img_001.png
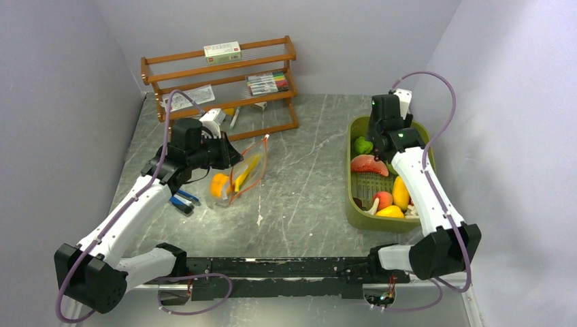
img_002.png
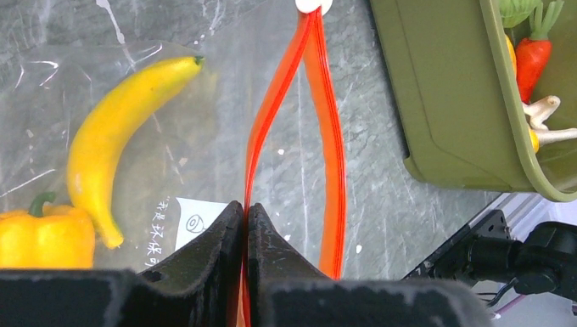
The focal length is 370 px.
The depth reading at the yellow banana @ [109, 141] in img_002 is twenty-seven centimetres.
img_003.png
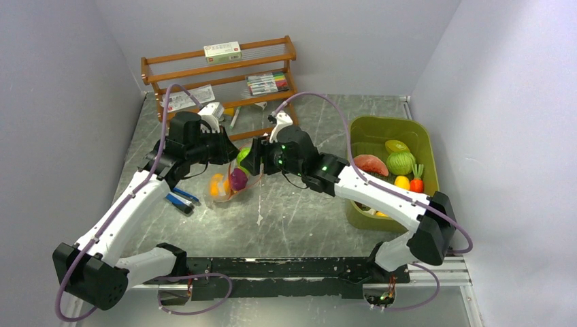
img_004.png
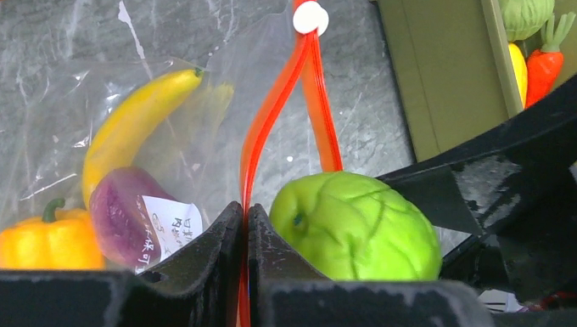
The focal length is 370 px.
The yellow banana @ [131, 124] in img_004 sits twenty-seven centimetres from the camera.
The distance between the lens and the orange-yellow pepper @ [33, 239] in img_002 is twenty-two centimetres.
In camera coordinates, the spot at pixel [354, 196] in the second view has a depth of forty-six centimetres.
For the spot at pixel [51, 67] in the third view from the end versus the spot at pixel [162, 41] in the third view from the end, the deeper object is the spot at pixel [162, 41] in the third view from the end.
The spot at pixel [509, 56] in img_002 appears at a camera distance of thirty-six centimetres.
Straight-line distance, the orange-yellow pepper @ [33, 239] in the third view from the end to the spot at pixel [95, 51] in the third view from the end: seventeen centimetres.
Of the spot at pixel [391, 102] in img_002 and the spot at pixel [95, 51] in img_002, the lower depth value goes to the spot at pixel [95, 51] in img_002.
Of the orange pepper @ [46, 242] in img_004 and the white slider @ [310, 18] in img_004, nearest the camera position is the white slider.
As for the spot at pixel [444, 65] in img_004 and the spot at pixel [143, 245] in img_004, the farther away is the spot at pixel [444, 65] in img_004.
